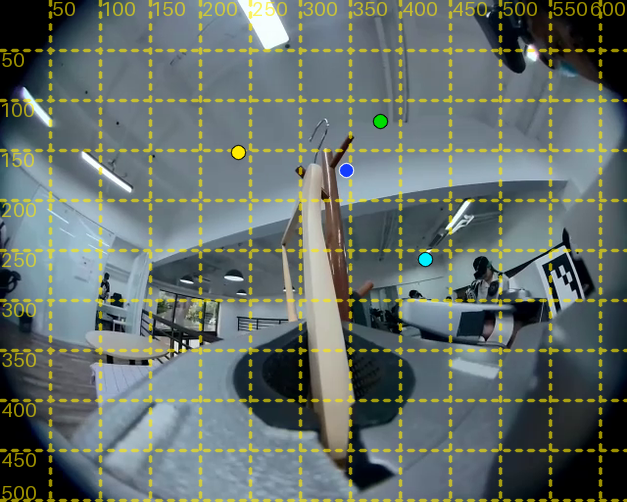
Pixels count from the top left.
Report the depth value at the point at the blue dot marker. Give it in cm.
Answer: It's 144 cm away.
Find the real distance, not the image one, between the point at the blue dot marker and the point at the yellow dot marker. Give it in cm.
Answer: Around 193 cm, point to point.
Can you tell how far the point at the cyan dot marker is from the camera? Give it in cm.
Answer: 538 cm, roughly.
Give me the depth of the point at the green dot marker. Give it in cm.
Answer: Approximately 157 cm.
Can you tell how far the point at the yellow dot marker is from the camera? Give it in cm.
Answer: Looks like 209 cm.
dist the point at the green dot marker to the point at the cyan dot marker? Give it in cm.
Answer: It's about 581 cm.
